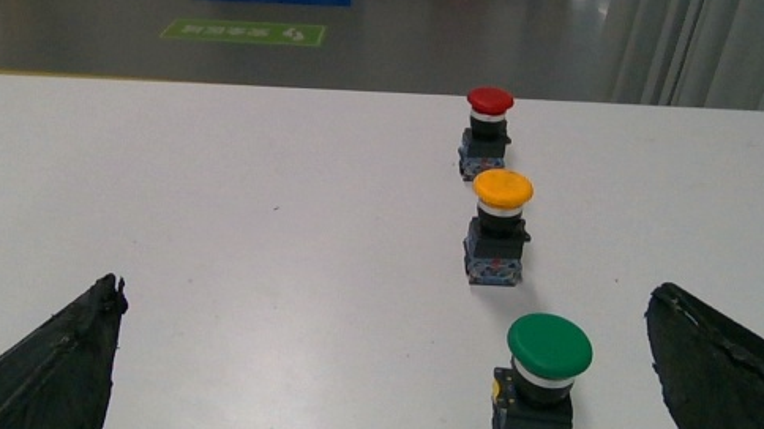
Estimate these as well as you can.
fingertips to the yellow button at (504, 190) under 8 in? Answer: No
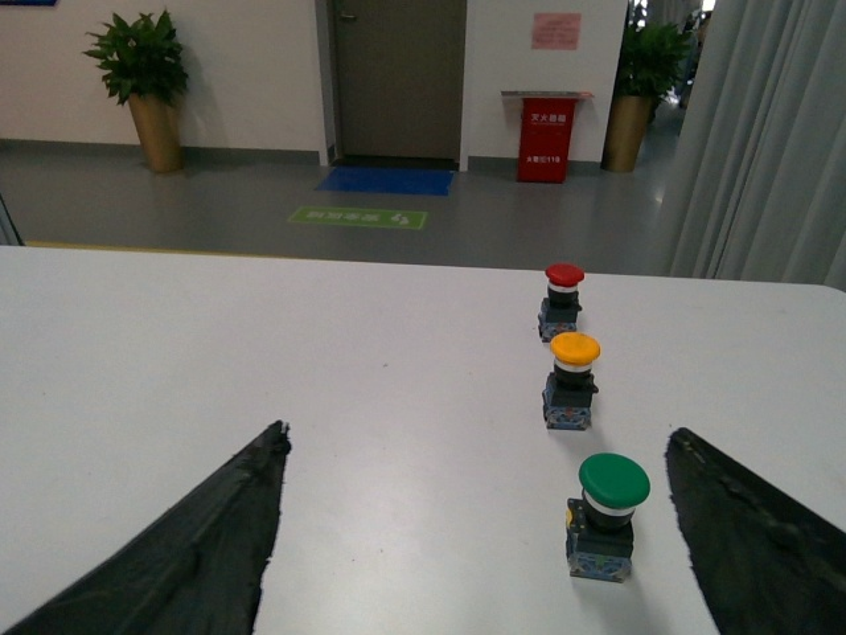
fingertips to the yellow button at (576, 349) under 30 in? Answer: Yes
